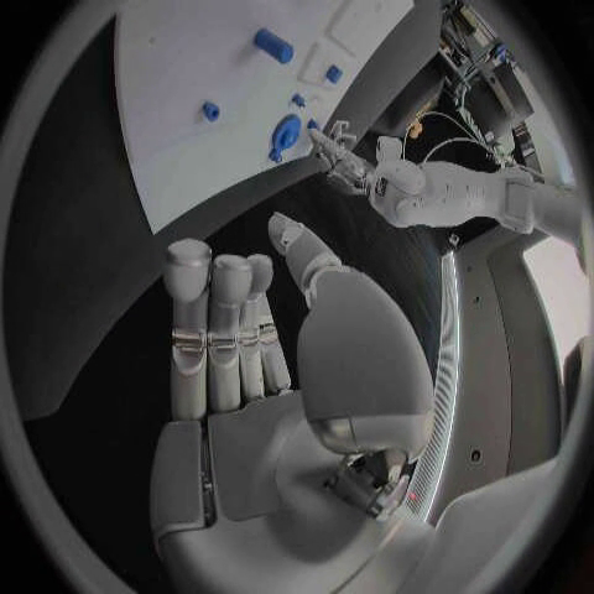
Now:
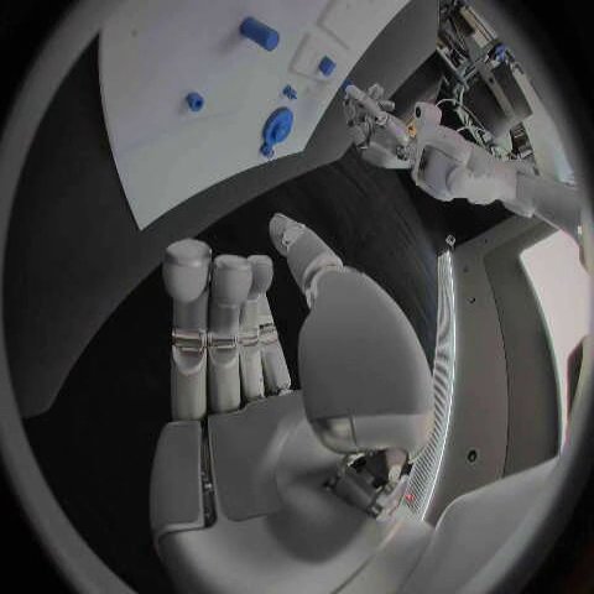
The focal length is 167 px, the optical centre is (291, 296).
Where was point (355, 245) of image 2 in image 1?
[360, 246]
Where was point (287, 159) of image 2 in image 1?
[295, 163]
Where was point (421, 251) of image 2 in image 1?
[425, 251]
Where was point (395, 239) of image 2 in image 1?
[399, 239]
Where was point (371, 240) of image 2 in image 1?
[375, 241]
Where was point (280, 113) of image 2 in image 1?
[289, 120]
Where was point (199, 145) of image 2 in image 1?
[214, 152]
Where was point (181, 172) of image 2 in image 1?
[196, 178]
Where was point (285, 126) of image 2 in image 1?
[293, 133]
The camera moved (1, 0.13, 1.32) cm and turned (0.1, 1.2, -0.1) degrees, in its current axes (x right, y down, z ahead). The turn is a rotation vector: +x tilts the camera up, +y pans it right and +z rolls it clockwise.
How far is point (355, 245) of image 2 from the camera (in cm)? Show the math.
Match in image 1: (360, 246)
Lens distortion: too large to triangulate
Depth ≈ 97.6 cm
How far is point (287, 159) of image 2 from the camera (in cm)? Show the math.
Match in image 1: (295, 163)
Lens distortion: too large to triangulate
Depth ≈ 35.5 cm
